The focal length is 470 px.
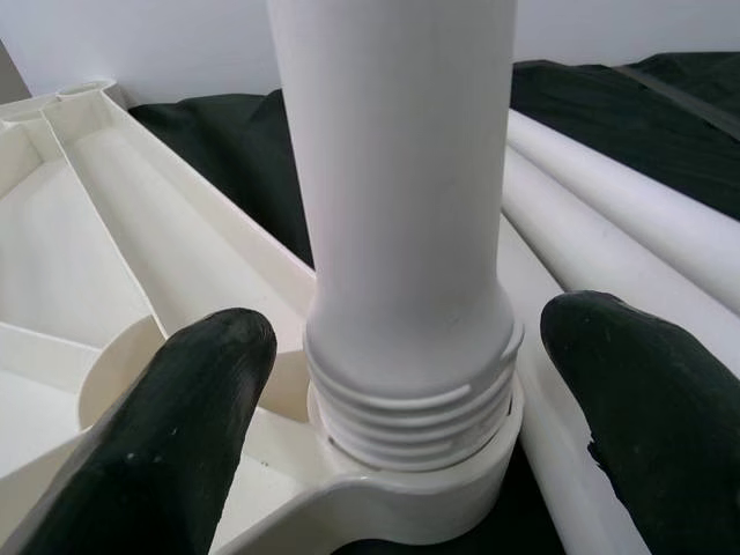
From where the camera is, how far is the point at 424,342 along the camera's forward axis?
0.250 feet

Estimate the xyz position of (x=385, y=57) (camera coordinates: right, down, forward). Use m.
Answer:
(0.002, -0.024, 0.052)

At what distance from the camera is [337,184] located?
0.208 ft

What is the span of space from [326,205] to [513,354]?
0.046m

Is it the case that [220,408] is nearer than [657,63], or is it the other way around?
[220,408]

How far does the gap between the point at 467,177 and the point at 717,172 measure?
25.2 centimetres

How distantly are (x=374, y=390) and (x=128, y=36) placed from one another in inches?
20.10

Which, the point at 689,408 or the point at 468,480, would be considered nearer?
the point at 689,408

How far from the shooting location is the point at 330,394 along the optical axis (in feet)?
0.293

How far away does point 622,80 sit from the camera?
376 millimetres

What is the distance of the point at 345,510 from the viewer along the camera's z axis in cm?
10.1

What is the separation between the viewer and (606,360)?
3.08 inches

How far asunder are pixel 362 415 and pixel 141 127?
31.7cm

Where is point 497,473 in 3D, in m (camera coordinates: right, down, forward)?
(0.027, 0.043, 0.098)

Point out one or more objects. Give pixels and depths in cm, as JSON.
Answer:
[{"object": "corner socket", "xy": [382, 503], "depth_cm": 9.6}]

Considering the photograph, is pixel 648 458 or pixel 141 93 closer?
pixel 648 458

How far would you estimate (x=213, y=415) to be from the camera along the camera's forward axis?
0.068 metres

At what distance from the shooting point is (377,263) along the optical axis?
0.225ft
